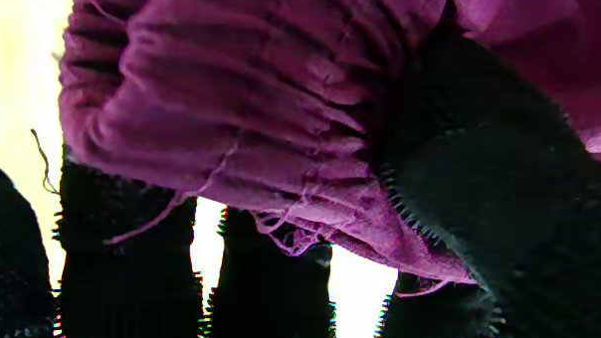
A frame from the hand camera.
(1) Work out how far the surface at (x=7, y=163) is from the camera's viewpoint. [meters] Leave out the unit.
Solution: 0.405
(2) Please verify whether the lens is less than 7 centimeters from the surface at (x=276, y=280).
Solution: no
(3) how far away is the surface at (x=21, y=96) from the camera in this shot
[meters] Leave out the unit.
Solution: 0.418
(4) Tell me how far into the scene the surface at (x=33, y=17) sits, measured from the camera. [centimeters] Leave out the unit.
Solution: 42.9
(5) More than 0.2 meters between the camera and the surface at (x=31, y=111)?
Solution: yes
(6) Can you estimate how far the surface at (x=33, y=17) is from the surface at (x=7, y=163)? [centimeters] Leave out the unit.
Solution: 11.9
